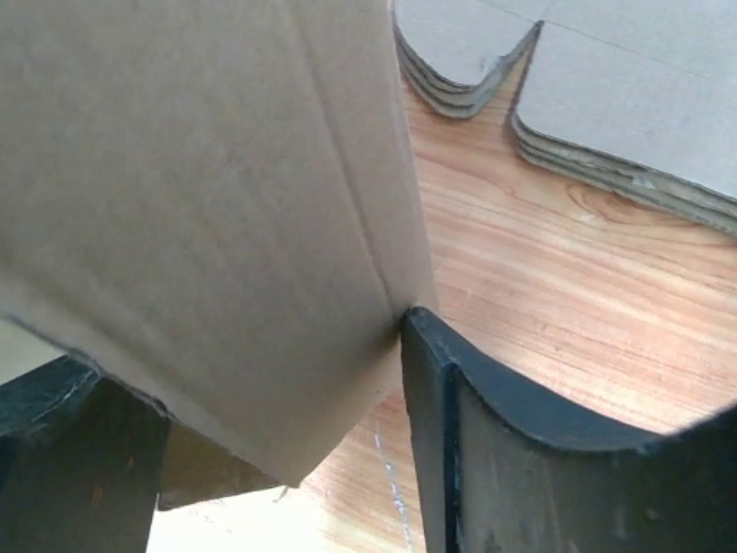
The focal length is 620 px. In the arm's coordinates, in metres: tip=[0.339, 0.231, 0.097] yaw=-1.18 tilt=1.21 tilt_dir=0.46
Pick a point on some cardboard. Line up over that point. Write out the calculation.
Cardboard: pixel (68, 89)
Spot straight below the gripper: (289, 315)
Error right in the image ≈ 0.003 m
Error up in the image ≈ 0.001 m
Image right, in the arm's axes = (cos(yaw), sin(yaw)) = (cos(-1.18), sin(-1.18)) = (0.381, -0.925)
Image up, in the arm's axes = (-sin(yaw), cos(yaw)) = (0.925, 0.381)
Move = error right × image right + error up × image up = 0.003 × (0.381, -0.925) + 0.001 × (0.925, 0.381) = (0.002, -0.002) m
Target = tip + move = (0.339, 0.231) + (0.002, -0.002) = (0.341, 0.229) m
Length of the move = √(0.002² + (-0.002)²) = 0.003 m
Already lined up (within 0.02 m)? 0.003 < 0.02, so yes
